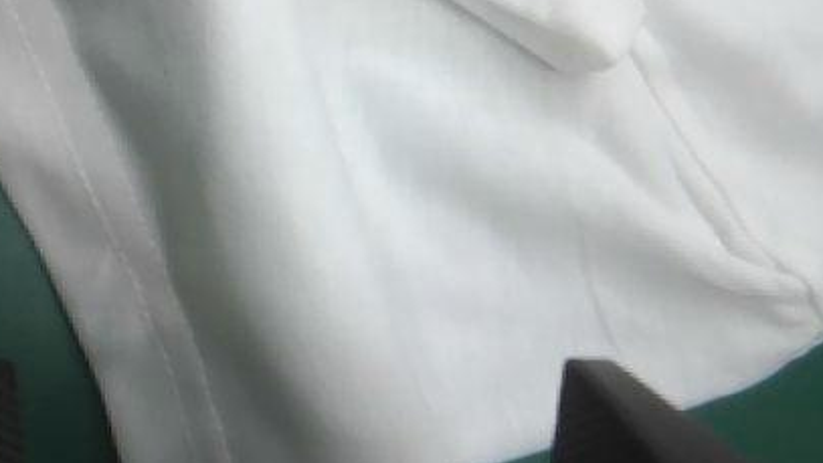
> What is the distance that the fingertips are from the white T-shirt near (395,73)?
I estimate 8 centimeters.
